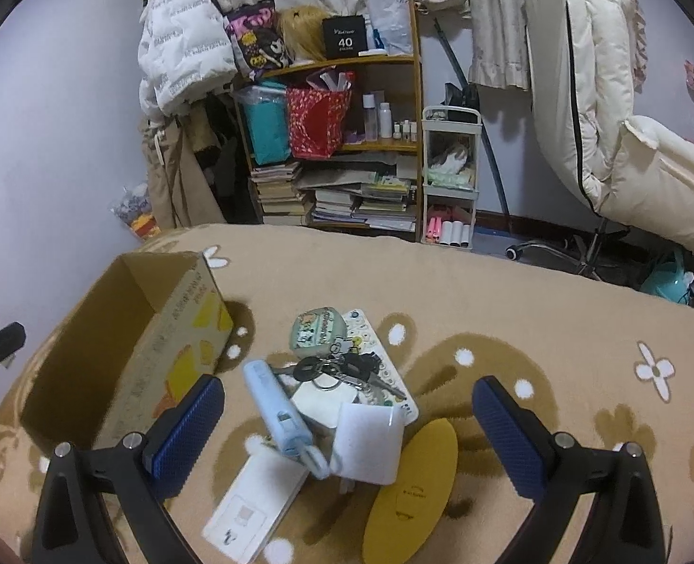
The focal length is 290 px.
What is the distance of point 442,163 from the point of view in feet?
3.067

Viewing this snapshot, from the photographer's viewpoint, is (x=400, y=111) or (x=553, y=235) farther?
(x=553, y=235)

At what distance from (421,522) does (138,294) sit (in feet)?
1.327

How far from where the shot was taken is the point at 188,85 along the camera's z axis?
611 millimetres

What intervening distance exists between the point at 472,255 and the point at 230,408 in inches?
15.23

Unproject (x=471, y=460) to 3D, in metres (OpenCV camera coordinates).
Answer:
(0.106, 0.149, 0.197)

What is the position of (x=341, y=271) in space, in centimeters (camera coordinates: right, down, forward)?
(-0.8, -1.5, 40.8)

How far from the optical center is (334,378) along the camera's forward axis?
262 millimetres

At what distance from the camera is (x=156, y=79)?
1.942 feet

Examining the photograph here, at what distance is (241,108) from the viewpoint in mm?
924

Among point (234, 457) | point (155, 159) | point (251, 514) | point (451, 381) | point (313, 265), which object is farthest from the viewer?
point (155, 159)

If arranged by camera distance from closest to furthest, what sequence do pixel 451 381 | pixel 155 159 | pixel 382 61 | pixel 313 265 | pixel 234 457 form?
pixel 234 457, pixel 451 381, pixel 313 265, pixel 382 61, pixel 155 159

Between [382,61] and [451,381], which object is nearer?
[451,381]

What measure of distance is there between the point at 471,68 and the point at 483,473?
1.192 meters

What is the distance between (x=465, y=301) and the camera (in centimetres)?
34.2

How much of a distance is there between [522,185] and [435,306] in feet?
3.586

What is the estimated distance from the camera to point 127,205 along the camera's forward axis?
983 mm

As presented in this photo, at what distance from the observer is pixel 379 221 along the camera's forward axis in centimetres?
113.3

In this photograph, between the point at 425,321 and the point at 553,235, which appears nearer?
the point at 425,321

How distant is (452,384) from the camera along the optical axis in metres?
0.257

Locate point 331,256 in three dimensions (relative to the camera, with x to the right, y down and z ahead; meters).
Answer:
(-0.023, -0.038, 0.439)

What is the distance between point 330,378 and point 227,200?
1.199 metres

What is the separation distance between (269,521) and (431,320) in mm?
263
